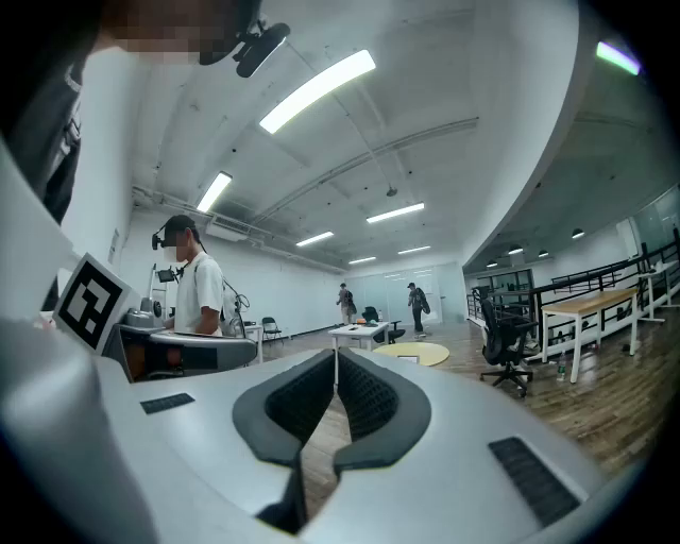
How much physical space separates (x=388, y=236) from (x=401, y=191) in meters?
2.827

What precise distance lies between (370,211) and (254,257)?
375.4cm

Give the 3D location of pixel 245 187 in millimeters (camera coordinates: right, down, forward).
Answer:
(-1847, -1666, 2786)

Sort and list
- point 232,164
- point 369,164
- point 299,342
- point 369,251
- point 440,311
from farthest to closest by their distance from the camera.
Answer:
1. point 369,251
2. point 440,311
3. point 299,342
4. point 369,164
5. point 232,164

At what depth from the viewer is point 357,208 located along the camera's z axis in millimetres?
4290

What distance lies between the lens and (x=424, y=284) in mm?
5809

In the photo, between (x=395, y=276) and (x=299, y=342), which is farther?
(x=395, y=276)

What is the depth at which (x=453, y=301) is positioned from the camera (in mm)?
5295

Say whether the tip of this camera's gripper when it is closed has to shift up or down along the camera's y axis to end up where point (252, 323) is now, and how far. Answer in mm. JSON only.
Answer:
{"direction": "down", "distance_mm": 943}

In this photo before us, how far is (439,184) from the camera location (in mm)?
3210

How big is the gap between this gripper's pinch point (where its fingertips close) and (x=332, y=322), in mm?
7116

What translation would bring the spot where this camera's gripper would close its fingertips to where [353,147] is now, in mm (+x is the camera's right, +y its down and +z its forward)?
(258, -2006, 2080)

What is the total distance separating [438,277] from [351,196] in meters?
4.571

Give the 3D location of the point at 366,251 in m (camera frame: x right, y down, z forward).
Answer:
(1.251, -0.819, 6.949)

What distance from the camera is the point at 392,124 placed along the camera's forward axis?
1.792m

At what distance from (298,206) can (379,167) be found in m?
2.486

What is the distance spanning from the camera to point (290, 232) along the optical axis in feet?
17.521

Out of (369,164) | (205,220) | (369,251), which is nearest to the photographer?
(369,164)

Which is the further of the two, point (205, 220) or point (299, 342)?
point (299, 342)

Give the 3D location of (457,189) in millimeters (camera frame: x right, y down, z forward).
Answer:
(3068, -2056, 3302)

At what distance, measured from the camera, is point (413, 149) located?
2.344 m

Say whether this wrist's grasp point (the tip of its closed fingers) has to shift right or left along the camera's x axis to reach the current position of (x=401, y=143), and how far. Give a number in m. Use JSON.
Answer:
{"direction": "right", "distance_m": 1.015}

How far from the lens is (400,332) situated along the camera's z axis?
2.978 m

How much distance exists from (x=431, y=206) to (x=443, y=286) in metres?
3.127

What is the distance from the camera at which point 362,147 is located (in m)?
2.187

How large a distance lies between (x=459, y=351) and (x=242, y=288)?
17.636 feet

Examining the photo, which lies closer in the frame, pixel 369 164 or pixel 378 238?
pixel 369 164
